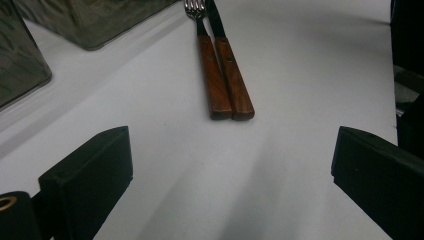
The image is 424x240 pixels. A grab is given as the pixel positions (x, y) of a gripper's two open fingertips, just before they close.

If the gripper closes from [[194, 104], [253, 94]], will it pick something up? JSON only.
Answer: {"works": true}

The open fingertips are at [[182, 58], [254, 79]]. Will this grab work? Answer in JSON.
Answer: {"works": true}

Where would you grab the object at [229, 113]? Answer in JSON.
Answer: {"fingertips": [[189, 75], [248, 75]]}

